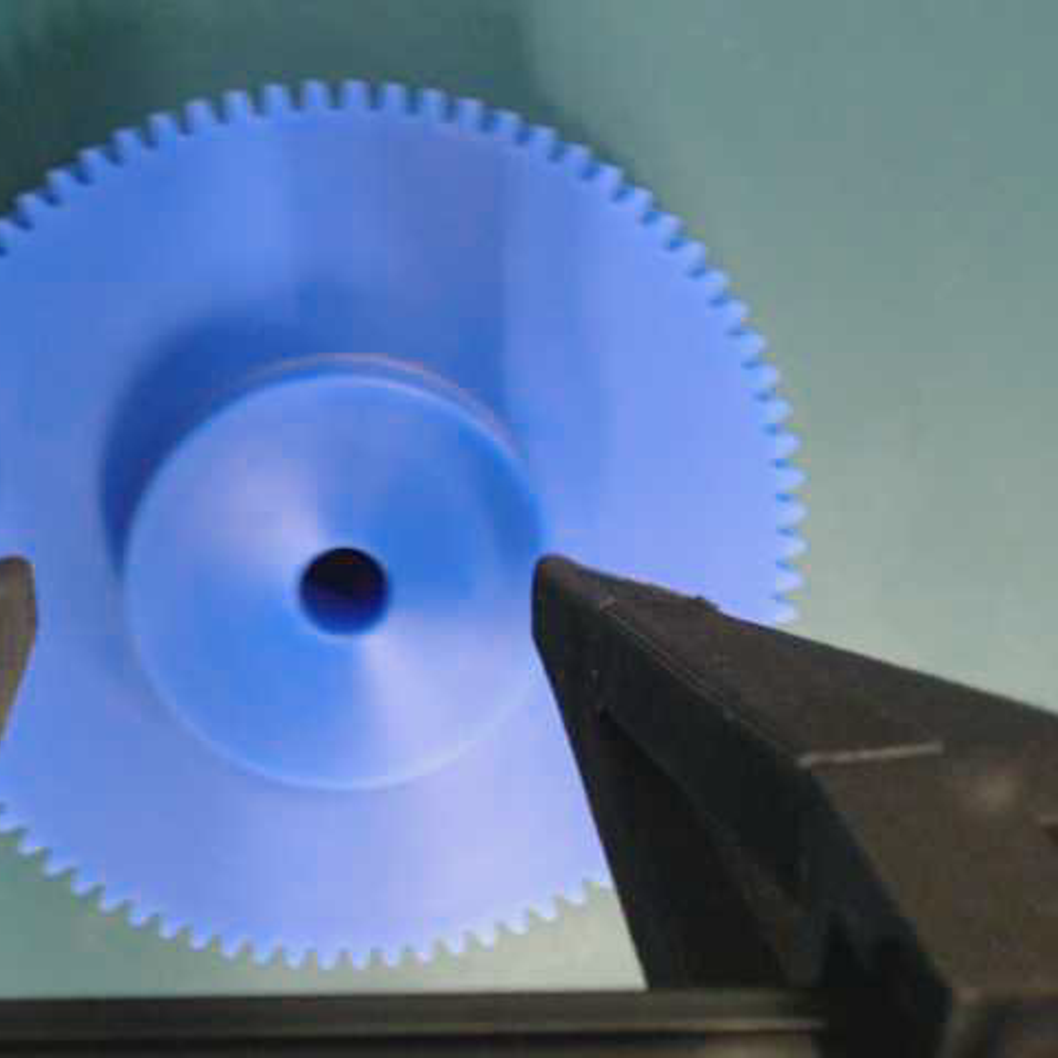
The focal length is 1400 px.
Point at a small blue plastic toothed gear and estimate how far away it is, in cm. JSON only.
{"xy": [336, 530], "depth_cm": 18.3}
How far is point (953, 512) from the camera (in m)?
0.205
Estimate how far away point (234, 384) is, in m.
0.181
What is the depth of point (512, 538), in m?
0.185
